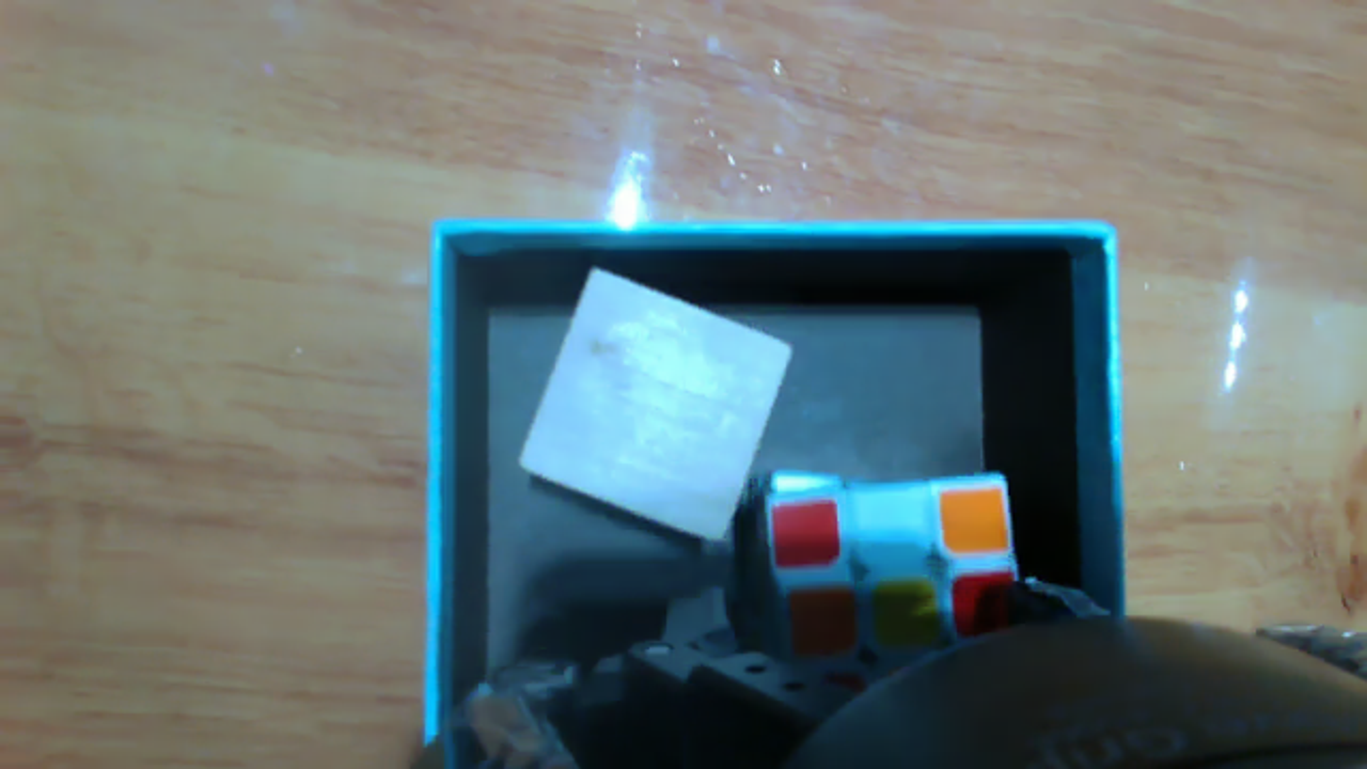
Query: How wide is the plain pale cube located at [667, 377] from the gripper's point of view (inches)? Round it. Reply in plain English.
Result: The plain pale cube located at [667, 377] measures 2 in across.
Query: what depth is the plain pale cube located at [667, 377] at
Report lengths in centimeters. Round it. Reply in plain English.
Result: The distance from the camera to the plain pale cube located at [667, 377] is 21 cm.
